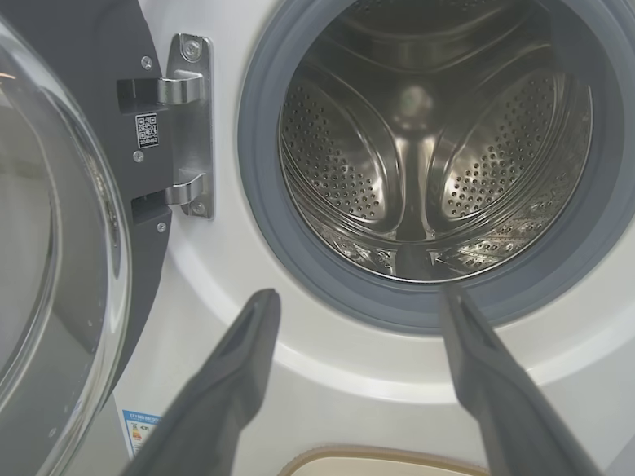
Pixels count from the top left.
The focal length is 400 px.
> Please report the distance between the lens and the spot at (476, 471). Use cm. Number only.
42.7
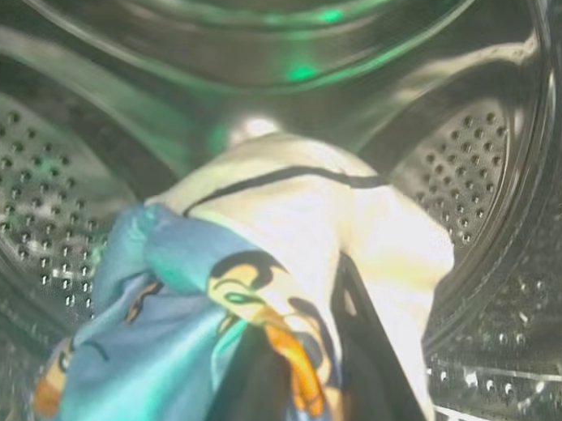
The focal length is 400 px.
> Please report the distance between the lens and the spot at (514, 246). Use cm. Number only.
29.8
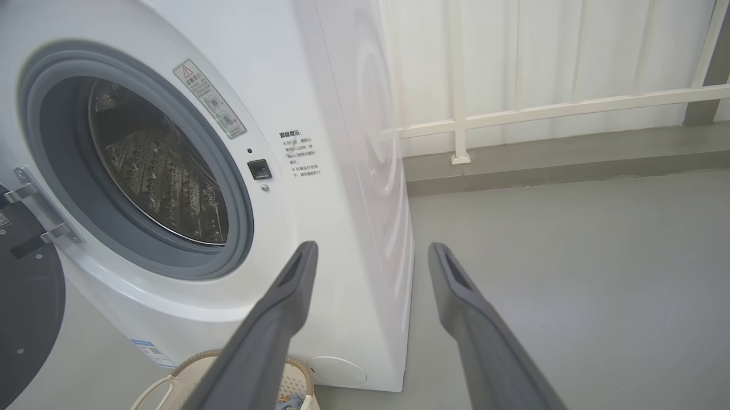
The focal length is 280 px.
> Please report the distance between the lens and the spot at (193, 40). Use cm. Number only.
22.4
